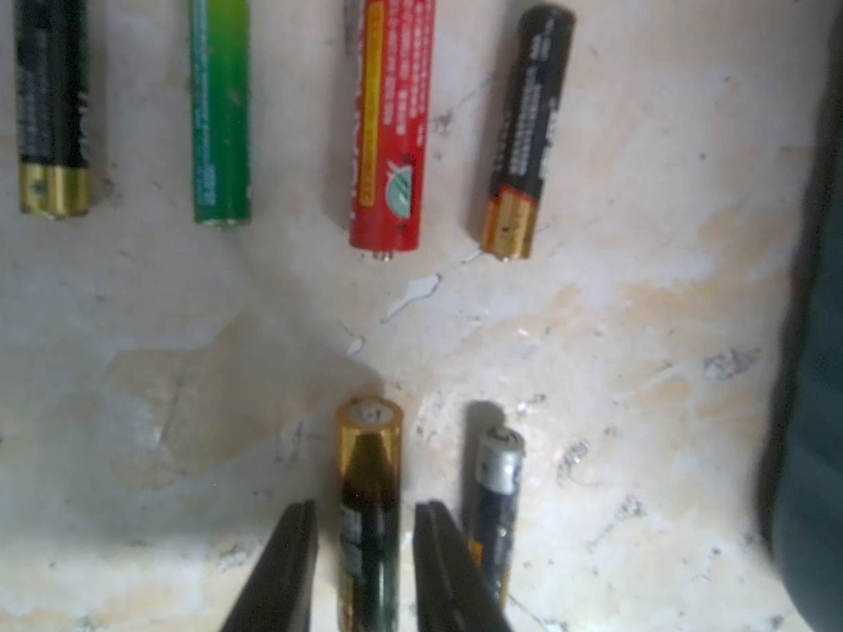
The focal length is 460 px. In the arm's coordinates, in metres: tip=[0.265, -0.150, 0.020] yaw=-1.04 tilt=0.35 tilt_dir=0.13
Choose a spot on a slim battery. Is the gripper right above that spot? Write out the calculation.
Slim battery: pixel (368, 415)
Spot straight below the gripper: (377, 523)
Error right in the picture ≈ -0.002 m
Error up in the picture ≈ 0.022 m
Picture right, in the arm's axes = (cos(yaw), sin(yaw)) = (cos(-1.04), sin(-1.04)) = (0.506, -0.862)
Picture up, in the arm's axes = (-sin(yaw), cos(yaw)) = (0.862, 0.506)
Move = error right × picture right + error up × picture up = -0.002 × (0.506, -0.862) + 0.022 × (0.862, 0.506) = (0.018, 0.013) m
New position = tip + move = (0.265, -0.150) + (0.018, 0.013) = (0.283, -0.137) m
Distance to move = √(0.018² + 0.013²) = 0.022 m
Lined up (within 0.02 m)? 0.022 ≥ 0.02, so no
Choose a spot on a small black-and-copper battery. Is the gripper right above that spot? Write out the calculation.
Small black-and-copper battery: pixel (549, 20)
Spot straight below the gripper: (377, 523)
Error right in the picture ≈ 0.030 m
Error up in the picture ≈ 0.091 m
Picture right, in the arm's axes = (cos(yaw), sin(yaw)) = (cos(-1.04), sin(-1.04)) = (0.506, -0.862)
Picture up, in the arm's axes = (-sin(yaw), cos(yaw)) = (0.862, 0.506)
Move = error right × picture right + error up × picture up = 0.030 × (0.506, -0.862) + 0.091 × (0.862, 0.506) = (0.094, 0.020) m
New position = tip + move = (0.265, -0.150) + (0.094, 0.020) = (0.359, -0.130) m
Distance to move = √(0.094² + 0.020²) = 0.096 m
Lined up (within 0.02 m)? 0.096 ≥ 0.02, so no
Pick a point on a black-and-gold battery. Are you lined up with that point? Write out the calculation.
Black-and-gold battery: pixel (51, 46)
Spot straight below the gripper: (377, 523)
Error right in the picture ≈ -0.052 m
Error up in the picture ≈ 0.086 m
Picture right, in the arm's axes = (cos(yaw), sin(yaw)) = (cos(-1.04), sin(-1.04)) = (0.506, -0.862)
Picture up, in the arm's axes = (-sin(yaw), cos(yaw)) = (0.862, 0.506)
Move = error right × picture right + error up × picture up = -0.052 × (0.506, -0.862) + 0.086 × (0.862, 0.506) = (0.048, 0.088) m
New position = tip + move = (0.265, -0.150) + (0.048, 0.088) = (0.313, -0.062) m
Distance to move = √(0.048² + 0.088²) = 0.100 m
Lined up (within 0.02 m)? 0.100 ≥ 0.02, so no
